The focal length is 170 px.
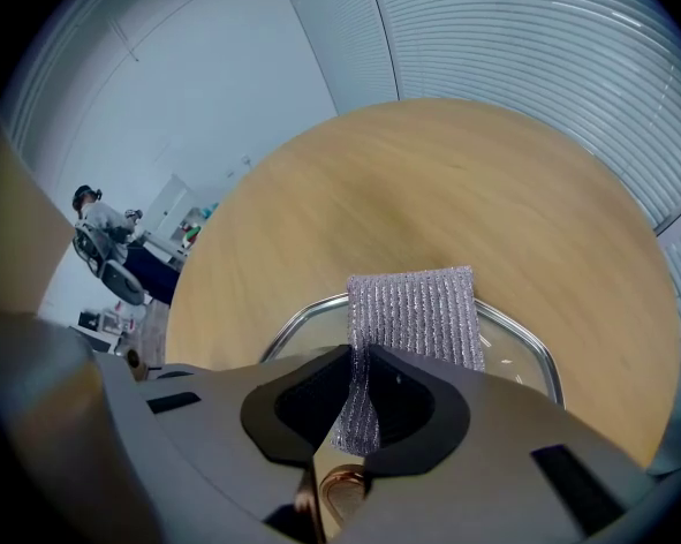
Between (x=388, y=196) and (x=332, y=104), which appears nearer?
(x=388, y=196)

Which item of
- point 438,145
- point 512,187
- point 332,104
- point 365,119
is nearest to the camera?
point 512,187

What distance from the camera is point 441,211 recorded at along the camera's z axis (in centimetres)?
17.6

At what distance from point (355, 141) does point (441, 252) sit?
1.014 feet

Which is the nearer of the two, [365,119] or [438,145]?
[438,145]

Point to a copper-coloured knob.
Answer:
(335, 493)

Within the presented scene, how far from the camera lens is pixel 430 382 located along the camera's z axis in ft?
0.202

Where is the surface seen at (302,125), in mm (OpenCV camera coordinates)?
(-411, -1449, 1398)

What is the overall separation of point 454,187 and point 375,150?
6.62 inches

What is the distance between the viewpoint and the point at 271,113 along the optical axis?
4.067ft

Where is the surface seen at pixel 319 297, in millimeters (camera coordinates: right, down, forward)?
(-22, 28, 185)

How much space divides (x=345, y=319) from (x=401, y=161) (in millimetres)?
250

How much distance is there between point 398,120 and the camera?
30.8 centimetres

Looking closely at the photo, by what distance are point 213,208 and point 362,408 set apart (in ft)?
4.855

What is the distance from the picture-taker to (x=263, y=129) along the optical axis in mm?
1365

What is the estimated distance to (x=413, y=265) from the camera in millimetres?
163

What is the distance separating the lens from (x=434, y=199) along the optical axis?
0.608 ft

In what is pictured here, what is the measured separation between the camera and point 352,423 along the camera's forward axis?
0.102 metres
